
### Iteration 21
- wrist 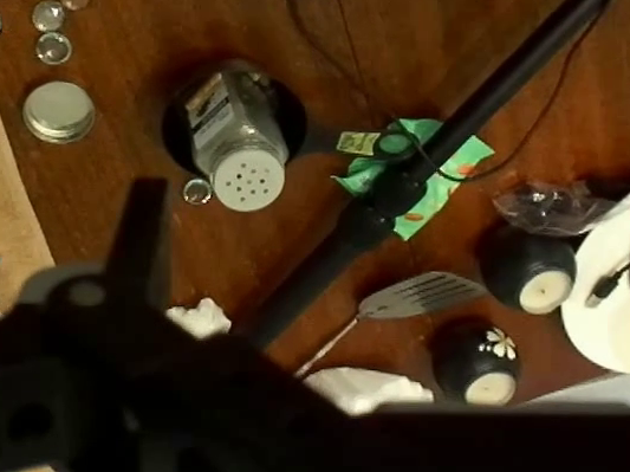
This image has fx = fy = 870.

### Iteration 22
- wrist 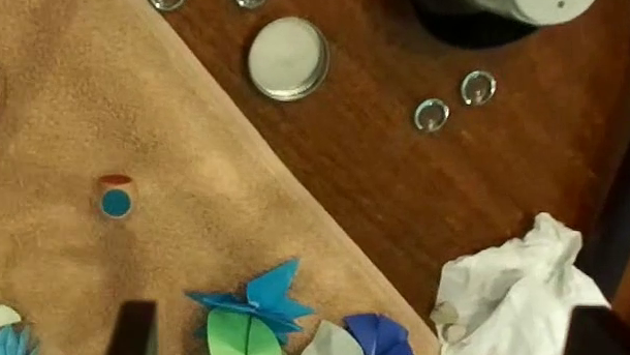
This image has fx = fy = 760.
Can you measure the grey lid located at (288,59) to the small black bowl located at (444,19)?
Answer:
My estimate is 8.3 cm.
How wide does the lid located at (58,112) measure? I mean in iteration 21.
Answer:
4.6 cm
